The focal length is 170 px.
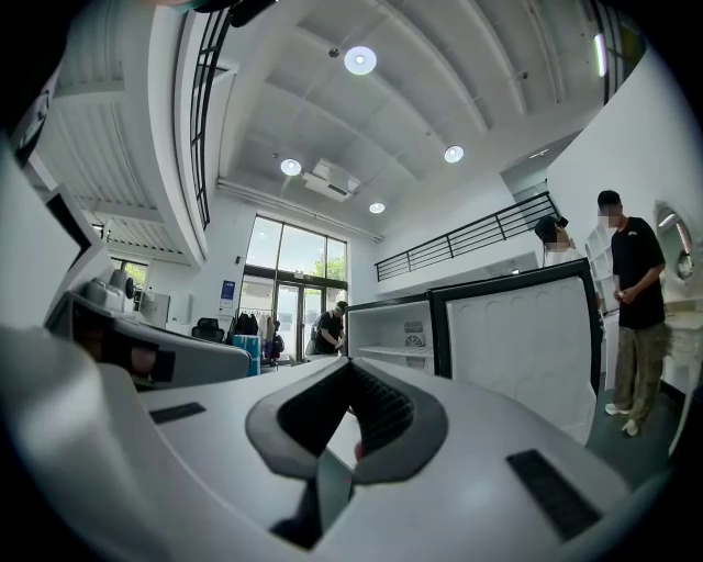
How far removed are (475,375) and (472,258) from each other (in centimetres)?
446.4

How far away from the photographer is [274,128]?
9.996ft

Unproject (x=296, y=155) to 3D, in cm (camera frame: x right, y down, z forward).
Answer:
(-153.3, -323.9, 379.4)

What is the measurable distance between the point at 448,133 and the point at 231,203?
622.3 centimetres

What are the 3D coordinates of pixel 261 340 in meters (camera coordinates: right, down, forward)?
(-2.085, 1.529, 3.386)

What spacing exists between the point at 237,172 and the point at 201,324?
418.2cm

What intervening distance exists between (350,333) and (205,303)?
3988 mm

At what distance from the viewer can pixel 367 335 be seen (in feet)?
2.451

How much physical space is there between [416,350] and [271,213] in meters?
5.022

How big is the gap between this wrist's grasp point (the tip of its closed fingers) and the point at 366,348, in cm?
64.1

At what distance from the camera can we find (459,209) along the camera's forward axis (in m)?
3.964

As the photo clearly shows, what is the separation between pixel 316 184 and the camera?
4353mm

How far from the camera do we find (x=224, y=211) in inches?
140.71

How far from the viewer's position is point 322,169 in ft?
13.056

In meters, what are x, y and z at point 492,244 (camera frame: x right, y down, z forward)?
(3.461, -0.751, 3.343)

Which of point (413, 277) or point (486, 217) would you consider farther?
point (413, 277)

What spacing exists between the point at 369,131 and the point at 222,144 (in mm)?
3522

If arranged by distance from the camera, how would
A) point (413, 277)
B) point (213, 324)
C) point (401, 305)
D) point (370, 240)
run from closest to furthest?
point (401, 305), point (213, 324), point (413, 277), point (370, 240)

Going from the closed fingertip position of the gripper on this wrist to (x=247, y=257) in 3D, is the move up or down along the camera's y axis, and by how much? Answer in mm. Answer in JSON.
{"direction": "up", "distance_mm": 500}

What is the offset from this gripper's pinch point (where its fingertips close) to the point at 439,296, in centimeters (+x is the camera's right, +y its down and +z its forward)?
(22.7, 0.4, 28.1)

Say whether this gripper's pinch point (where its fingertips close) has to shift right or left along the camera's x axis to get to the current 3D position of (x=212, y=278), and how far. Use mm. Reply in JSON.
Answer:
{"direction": "left", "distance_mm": 3224}

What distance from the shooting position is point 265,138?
321.6 cm

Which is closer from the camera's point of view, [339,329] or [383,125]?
[339,329]

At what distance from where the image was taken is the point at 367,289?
18.180 ft

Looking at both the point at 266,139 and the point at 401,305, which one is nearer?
the point at 401,305

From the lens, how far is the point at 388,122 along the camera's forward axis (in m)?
3.199

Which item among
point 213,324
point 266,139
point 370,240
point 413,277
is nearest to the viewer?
point 213,324
